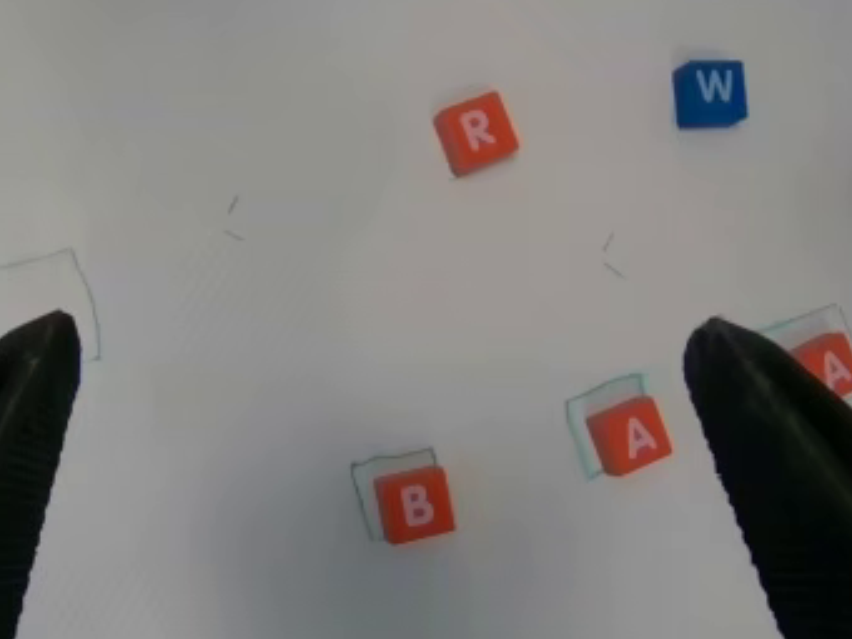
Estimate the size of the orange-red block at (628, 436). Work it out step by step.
Actual size: about 3.3 cm
Endpoints: (598, 449), (663, 423)
Size in pixels = sqrt((663 - 598)^2 + (449 - 423)^2) = 70 px
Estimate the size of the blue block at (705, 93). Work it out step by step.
Actual size: about 3.4 cm
Endpoints: (675, 96), (745, 91)
Size in pixels = sqrt((745 - 675)^2 + (96 - 91)^2) = 70 px
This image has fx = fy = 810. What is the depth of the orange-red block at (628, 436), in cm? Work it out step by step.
Depth = focal length * actual size / size in pixels = 810 * 3.3 / 70 = 38.2 cm
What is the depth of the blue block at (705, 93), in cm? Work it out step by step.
Depth = focal length * actual size / size in pixels = 810 * 3.4 / 70 = 39.3 cm
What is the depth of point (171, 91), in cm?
36.5
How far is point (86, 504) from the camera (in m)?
0.349
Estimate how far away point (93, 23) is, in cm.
36.0
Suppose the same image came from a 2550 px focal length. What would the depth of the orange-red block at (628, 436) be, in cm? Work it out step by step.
Depth = focal length * actual size / size in pixels = 2550 * 3.3 / 70 = 120.2 cm
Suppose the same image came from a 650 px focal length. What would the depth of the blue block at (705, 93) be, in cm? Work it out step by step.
Depth = focal length * actual size / size in pixels = 650 * 3.4 / 70 = 31.6 cm
